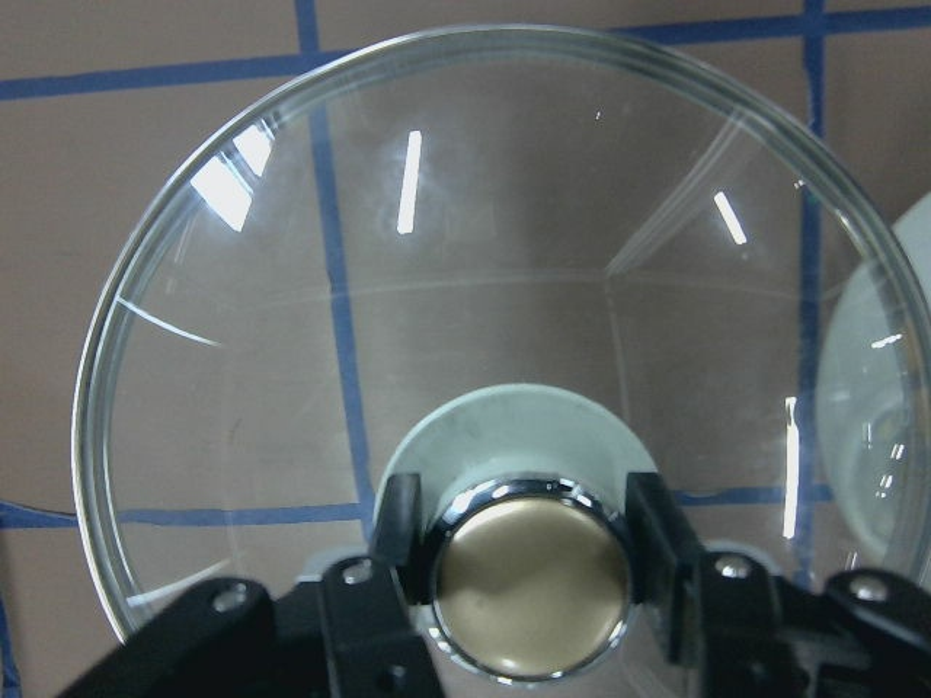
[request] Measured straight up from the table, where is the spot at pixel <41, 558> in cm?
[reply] 0.0
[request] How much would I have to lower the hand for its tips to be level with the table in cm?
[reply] 21.1
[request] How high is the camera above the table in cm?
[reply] 35.9
